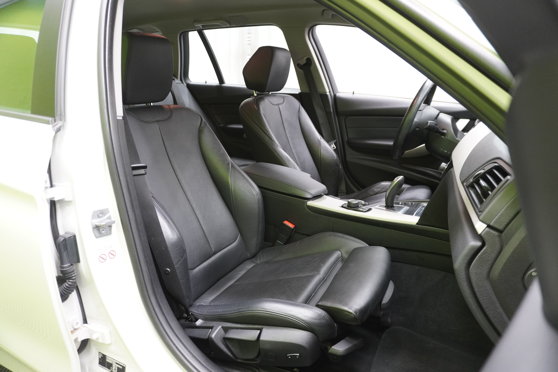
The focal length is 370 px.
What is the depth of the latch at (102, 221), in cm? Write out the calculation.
Edges: (102, 208), (102, 236)
Real size ~ 5.8 cm
Size in pixels = 236 - 208 = 28 px
Depth = focal length * real size / size in pixels = 370 * 5.8 / 28 = 76.6 cm
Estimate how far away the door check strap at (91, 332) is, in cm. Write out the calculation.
Edges: (71, 332), (110, 334)
Real size ~ 8.9 cm
Size in pixels = sqrt((110 - 71)**2 + (334 - 332)**2) = 39 px
Depth = focal length * real size / size in pixels = 370 * 8.9 / 39 = 84.4 cm
